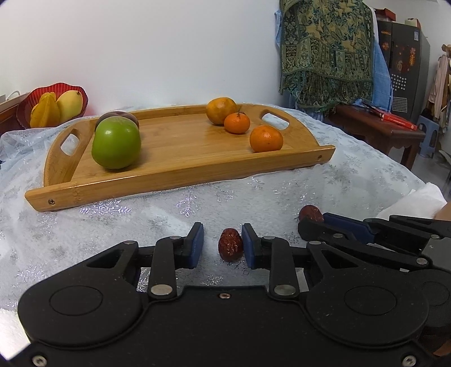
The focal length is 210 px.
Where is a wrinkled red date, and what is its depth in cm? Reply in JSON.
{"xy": [230, 245], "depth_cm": 14.0}
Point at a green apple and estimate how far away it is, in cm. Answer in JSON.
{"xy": [116, 142], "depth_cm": 19.1}
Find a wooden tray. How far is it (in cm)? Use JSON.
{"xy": [180, 175], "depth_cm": 19.7}
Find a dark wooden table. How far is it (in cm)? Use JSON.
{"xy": [375, 127], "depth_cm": 54.9}
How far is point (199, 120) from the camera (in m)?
0.377
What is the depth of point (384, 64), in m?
0.757
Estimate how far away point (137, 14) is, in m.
0.473
